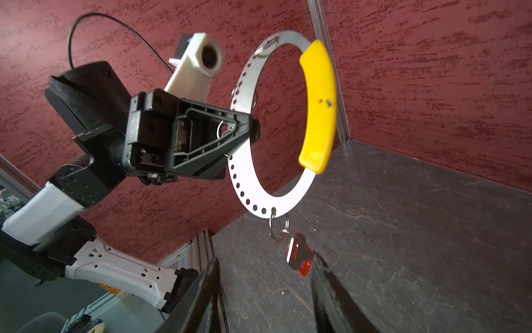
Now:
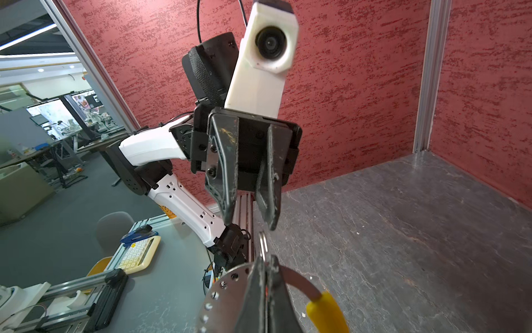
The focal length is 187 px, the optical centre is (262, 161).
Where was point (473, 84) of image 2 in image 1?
[361, 79]
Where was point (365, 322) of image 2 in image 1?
hidden
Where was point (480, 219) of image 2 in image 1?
[399, 181]
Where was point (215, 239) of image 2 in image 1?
[166, 295]
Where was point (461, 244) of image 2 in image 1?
[392, 206]
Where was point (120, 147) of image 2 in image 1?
[4, 229]
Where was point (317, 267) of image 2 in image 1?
[286, 279]
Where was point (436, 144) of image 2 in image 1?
[354, 132]
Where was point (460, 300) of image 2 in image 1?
[405, 255]
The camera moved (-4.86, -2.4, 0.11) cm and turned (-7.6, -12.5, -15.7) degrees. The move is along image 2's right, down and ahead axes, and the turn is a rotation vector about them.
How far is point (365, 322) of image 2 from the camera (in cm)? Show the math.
In image 1: hidden, so can't triangulate
Estimated depth ≈ 38.2 cm
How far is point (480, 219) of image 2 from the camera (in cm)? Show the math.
In image 1: (399, 181)
Lens distortion: small
Without the rotation = (399, 181) rotated by (7.6, 12.5, 15.7) degrees = (460, 207)
Shift in x = 460 - 480 = -20 px
Pixels from centre = 460 - 262 = 198 px
Depth = (focal length · move right - pixels from centre · move ahead) / shift = (187 · (-4.86) - 198 · 0.11) / (-20) = (-908.82 - 21.78) / (-20) = -930.6 / (-20) = 46.5 cm
